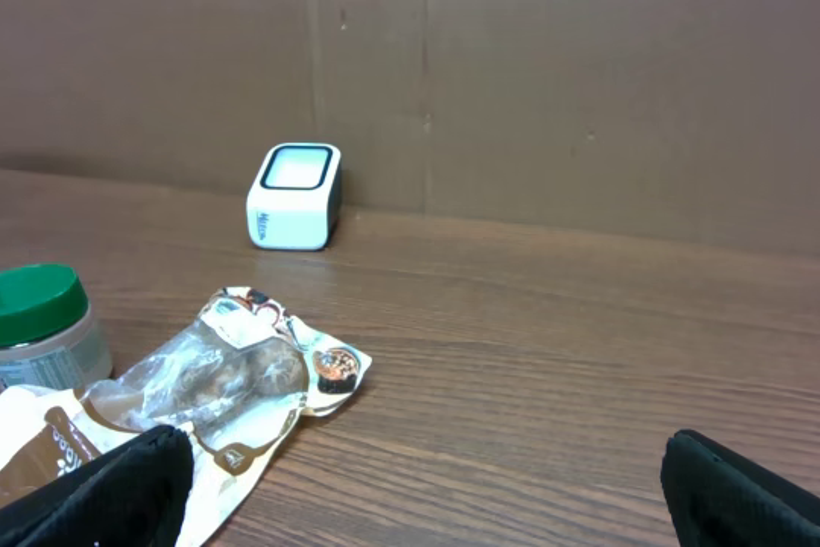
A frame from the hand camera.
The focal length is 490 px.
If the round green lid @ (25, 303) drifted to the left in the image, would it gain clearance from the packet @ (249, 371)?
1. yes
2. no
1.
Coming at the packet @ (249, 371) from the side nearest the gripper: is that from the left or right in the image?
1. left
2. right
2.
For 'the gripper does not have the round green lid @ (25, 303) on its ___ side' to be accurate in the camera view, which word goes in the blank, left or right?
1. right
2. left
1.
